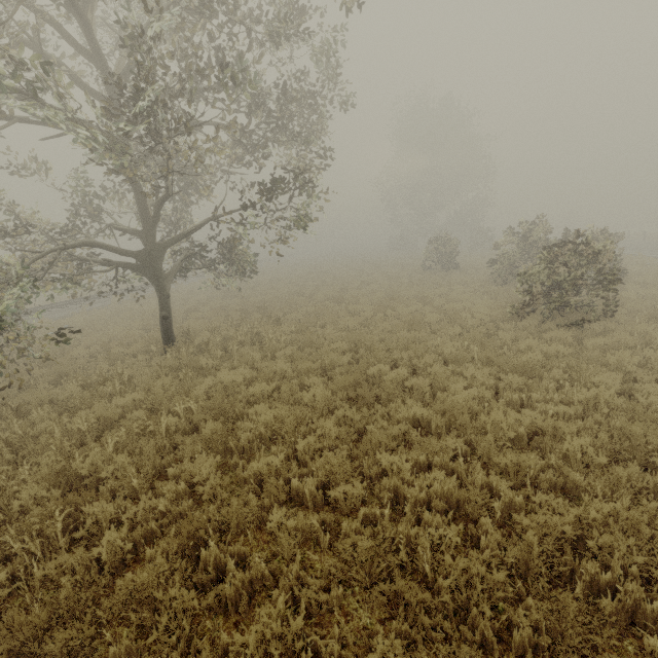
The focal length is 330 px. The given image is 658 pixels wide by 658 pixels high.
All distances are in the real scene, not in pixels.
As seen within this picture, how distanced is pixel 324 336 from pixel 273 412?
17.9 ft

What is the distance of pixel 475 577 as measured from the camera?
3248 millimetres

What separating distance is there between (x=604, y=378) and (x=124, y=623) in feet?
28.9

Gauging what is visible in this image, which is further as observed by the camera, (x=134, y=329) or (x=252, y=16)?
(x=134, y=329)

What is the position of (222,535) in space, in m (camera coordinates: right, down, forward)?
(-1.46, 2.82, 4.50)

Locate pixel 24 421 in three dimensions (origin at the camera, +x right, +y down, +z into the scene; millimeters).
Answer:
(-6537, 1973, 7055)

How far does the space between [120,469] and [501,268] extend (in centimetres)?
1812

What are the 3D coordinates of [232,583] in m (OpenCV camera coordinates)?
(-1.03, 2.72, 3.52)

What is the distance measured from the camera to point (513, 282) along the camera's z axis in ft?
55.8

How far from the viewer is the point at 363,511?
4305 millimetres

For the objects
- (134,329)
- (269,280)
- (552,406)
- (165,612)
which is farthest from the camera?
(269,280)

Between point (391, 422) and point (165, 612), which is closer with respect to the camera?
point (165, 612)

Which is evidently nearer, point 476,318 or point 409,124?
point 476,318

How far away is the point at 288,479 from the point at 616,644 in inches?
156

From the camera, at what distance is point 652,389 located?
6.23 m

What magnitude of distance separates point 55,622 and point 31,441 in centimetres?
454

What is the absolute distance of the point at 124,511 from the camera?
16.2 feet

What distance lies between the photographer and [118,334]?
15.0m

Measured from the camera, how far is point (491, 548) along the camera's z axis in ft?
12.0

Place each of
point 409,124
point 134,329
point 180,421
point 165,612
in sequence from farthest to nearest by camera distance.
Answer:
point 409,124, point 134,329, point 180,421, point 165,612
